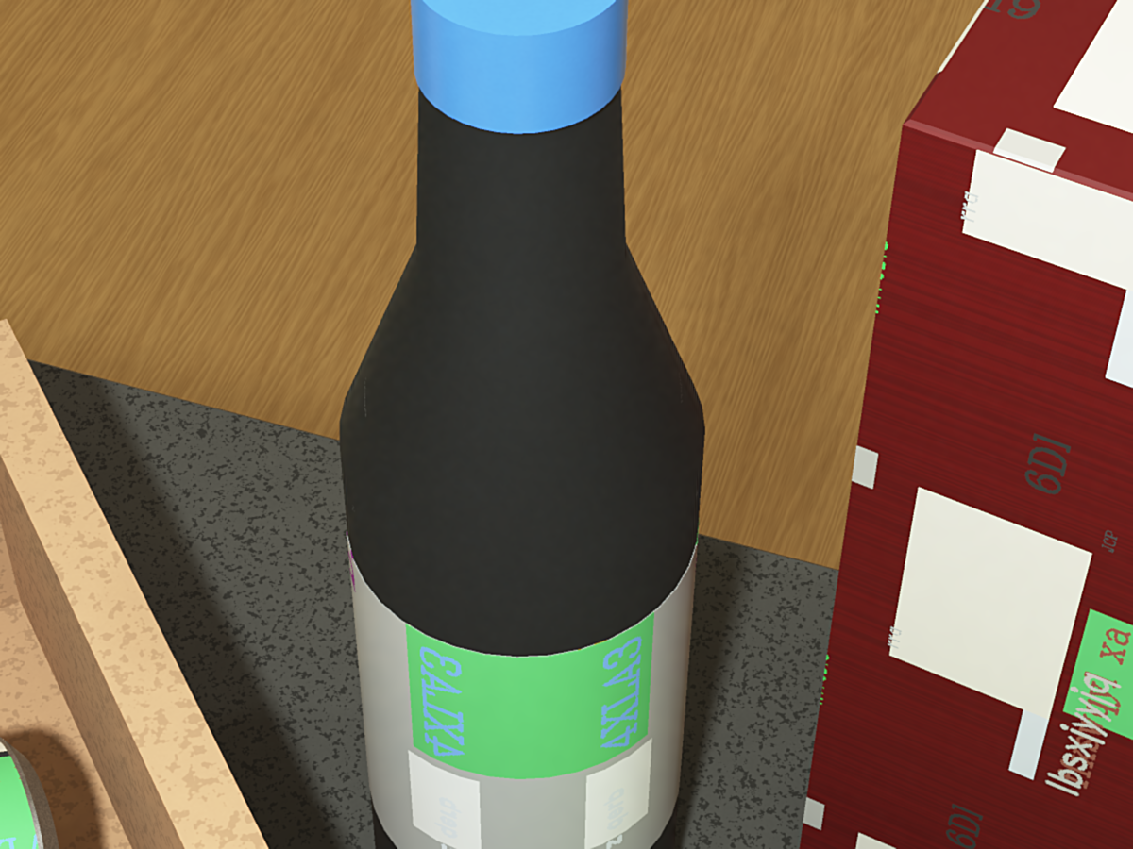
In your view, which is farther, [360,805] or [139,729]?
[360,805]

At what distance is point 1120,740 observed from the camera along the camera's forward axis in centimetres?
44.0

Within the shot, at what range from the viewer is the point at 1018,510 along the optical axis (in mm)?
412

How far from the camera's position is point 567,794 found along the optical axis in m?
0.435

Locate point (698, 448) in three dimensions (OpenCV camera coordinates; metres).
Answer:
(0.021, 0.004, 0.401)

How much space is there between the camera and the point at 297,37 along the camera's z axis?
2156 millimetres

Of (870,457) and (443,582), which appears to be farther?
(870,457)

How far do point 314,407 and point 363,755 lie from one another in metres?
1.343

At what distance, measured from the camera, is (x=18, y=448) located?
1.597 feet

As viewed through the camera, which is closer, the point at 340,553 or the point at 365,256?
the point at 340,553

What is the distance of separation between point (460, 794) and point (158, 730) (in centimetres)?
5.5

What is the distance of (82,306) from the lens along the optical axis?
1.931 m

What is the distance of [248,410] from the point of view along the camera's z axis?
6.097 feet

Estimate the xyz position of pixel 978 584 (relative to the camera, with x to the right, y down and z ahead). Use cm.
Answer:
(7.1, 2.8, 43.0)

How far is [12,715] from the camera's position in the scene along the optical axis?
0.531 meters

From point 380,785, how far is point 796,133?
1663 millimetres

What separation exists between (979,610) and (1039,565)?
0.064ft
